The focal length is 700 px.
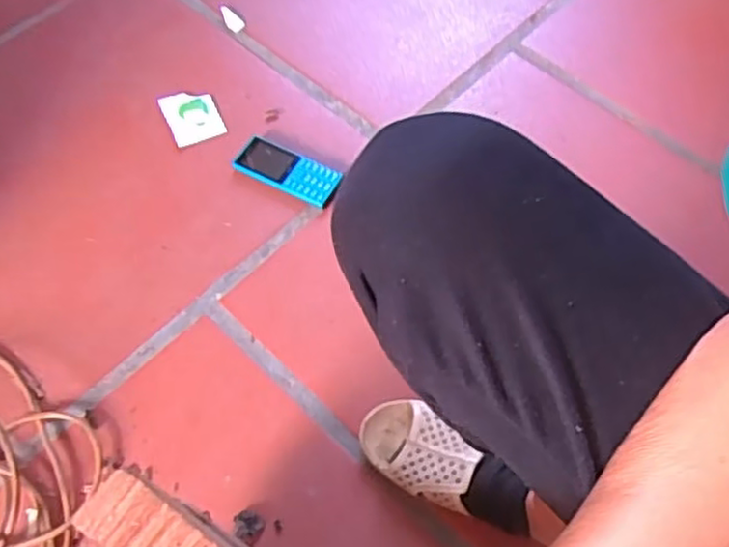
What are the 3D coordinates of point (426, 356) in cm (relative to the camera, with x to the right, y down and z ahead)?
(2.9, 3.9, 33.0)

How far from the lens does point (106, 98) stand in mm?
892

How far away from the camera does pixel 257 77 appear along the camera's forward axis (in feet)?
2.961

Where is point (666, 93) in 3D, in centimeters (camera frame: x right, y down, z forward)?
(39.1, -23.3, 88.8)

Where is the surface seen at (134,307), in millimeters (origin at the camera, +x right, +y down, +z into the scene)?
(-242, 36, 755)

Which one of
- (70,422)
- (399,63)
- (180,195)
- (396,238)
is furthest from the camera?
(399,63)

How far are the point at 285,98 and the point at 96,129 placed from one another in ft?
0.766

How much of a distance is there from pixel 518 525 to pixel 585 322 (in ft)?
1.099

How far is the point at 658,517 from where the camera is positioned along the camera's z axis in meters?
0.311

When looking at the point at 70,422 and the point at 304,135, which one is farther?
the point at 304,135

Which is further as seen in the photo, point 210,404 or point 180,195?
point 180,195

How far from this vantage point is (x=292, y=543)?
0.631 m

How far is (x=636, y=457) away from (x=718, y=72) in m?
0.743

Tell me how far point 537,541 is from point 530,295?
35.7 centimetres

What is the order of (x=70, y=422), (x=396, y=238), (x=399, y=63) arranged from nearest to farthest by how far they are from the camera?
(x=396, y=238) < (x=70, y=422) < (x=399, y=63)

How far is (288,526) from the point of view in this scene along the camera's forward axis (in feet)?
2.096

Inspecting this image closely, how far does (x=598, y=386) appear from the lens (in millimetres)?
335

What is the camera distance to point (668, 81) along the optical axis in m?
0.897

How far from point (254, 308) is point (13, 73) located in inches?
18.54

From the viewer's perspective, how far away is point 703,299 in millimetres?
360

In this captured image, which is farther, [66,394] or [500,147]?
[66,394]

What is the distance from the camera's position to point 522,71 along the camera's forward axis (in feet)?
2.927

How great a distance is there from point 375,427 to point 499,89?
462 millimetres
